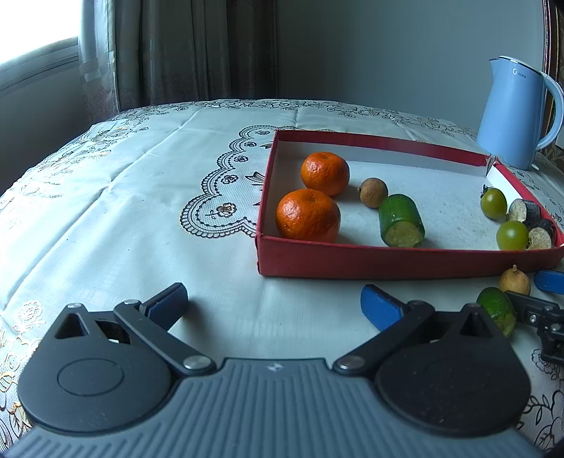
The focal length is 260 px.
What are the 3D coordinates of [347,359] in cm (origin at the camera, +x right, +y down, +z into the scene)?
(1.9, 3.6, 6.1)

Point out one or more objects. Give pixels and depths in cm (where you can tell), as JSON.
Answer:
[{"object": "green cucumber chunk", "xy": [402, 221], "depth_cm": 16.5}, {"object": "brown longan", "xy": [374, 193], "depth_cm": 21.2}, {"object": "lace-patterned tablecloth", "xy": [123, 211]}]

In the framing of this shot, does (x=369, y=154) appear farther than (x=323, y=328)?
Yes

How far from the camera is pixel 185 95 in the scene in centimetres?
77.7

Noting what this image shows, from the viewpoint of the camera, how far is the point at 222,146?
34.4 centimetres

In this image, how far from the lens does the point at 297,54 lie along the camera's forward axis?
1.07m

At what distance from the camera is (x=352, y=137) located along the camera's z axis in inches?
11.39

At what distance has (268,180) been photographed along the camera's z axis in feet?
0.66

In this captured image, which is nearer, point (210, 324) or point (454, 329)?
point (454, 329)

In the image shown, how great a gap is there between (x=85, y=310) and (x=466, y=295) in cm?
22.2

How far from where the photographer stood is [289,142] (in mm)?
294

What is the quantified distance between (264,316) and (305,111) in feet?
1.44

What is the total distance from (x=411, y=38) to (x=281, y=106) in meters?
0.84

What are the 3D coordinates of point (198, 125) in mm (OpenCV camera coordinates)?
(-132, -168, 418)

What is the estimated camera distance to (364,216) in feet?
0.70

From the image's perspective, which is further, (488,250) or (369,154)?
(369,154)

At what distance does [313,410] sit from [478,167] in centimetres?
39.0

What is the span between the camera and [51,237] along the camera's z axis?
0.19m
